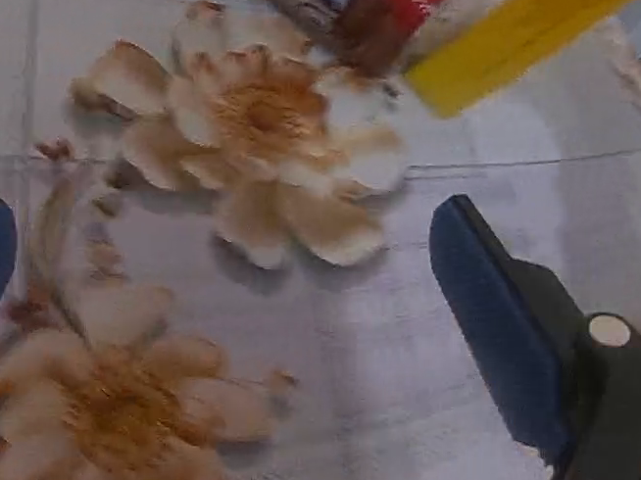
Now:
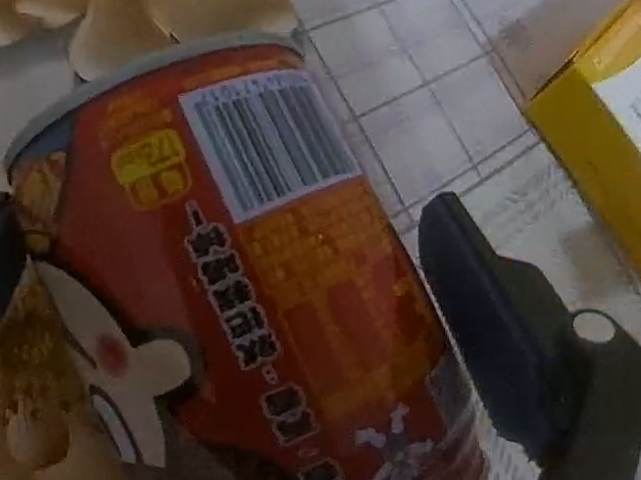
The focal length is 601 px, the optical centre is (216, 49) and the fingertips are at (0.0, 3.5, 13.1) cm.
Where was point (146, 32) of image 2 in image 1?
[274, 217]
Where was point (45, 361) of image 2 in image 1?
[130, 432]
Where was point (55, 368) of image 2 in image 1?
[136, 439]
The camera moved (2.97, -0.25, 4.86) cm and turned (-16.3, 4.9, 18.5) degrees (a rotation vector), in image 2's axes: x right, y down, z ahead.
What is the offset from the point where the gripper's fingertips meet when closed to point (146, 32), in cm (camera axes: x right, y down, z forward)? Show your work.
Match in image 1: (274, 217)
Lens distortion: small
With the camera's turn undone = (274, 217) rotated by (16.3, -4.9, -18.5) degrees = (243, 26)
Parallax in x = 243 - 146 = 97 px
Pixels from centre = 243 - 216 = 27 px
Depth = (focal length * move right - pixels from centre * move ahead) / parallax = (601 * 2.97 - 27 * 4.86) / 97 = (1784.97 - 131.22) / 97 = 1653.75 / 97 = 17.0 cm
Right of the camera = (x - centre x) * depth / focal length = (146 - 216) * 17.0 / 601 = -2.0 cm
Down from the camera = (y - centre y) * depth / focal length = (32 - 49) * 17.0 / 601 = -0.5 cm
From the fingertips = (right, down, depth) - fingertips = (-2.0, -0.5, 17.0) - (0.0, 3.5, 13.1) = (-2.0, -4.0, 3.9) cm
If I closed now, would that point be between the fingertips? no
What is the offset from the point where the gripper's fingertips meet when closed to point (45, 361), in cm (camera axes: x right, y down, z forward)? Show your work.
Match in image 1: (130, 432)
Lens distortion: too large to triangulate
Depth by eye ~ 12.0 cm
Right of the camera ~ -3.9 cm
Down from the camera ~ 7.1 cm
From the fingertips = (right, down, depth) - fingertips = (-3.9, 7.1, 12.0) - (0.0, 3.5, 13.1) = (-3.9, 3.6, -1.1) cm
If I closed now, would that point be between the fingertips? no
